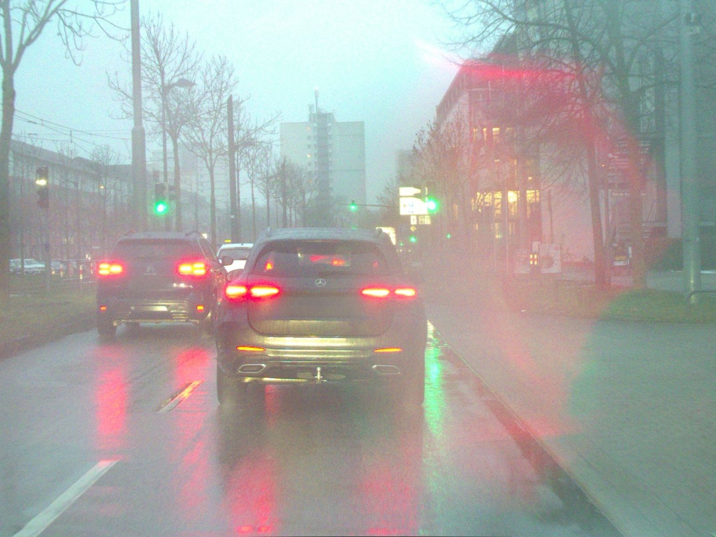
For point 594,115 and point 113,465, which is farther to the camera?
point 594,115

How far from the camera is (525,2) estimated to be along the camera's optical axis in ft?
101

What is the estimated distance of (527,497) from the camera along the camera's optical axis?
1253 cm

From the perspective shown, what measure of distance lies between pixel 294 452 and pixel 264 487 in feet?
1.28

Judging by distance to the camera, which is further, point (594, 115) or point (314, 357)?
point (594, 115)

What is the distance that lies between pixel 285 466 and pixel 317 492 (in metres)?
0.34

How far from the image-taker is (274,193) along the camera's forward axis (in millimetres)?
12797

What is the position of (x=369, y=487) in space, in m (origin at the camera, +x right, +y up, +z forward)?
(0.10, -1.79, 12.63)

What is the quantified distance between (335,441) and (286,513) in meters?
0.71

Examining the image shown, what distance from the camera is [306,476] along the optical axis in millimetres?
12632

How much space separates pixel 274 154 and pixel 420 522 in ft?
10.6

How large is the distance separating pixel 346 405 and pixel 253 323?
1021 mm

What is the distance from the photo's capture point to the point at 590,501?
8780 millimetres

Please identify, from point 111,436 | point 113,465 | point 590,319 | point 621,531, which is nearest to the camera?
point 621,531

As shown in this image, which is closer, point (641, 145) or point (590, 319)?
point (590, 319)

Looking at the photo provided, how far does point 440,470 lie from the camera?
12.6m

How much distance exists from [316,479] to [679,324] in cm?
1278

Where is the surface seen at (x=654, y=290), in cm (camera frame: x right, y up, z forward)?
(605, -45, 3132)

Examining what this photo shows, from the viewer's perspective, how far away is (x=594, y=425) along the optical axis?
1219 cm

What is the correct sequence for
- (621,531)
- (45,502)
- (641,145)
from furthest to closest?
(641,145) → (45,502) → (621,531)

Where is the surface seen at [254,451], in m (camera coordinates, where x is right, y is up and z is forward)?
(-0.85, -1.49, 12.64)

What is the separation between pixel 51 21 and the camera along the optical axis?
94.0 ft

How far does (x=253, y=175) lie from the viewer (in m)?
12.7
